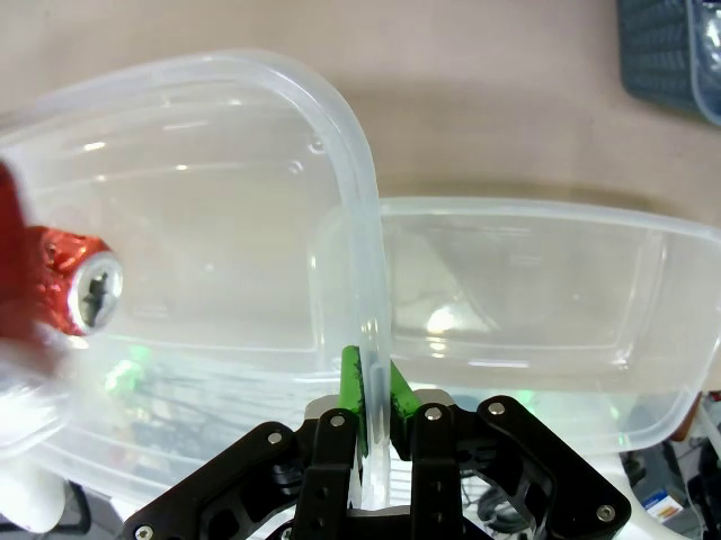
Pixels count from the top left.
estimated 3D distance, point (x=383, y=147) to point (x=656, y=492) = 161 cm.
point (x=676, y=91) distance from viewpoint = 18 cm.
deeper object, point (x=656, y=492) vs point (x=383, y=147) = Point (x=656, y=492).
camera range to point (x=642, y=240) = 31 cm.
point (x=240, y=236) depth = 35 cm.
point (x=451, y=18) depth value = 27 cm.
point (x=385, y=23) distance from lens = 28 cm.
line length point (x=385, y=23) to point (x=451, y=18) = 5 cm.
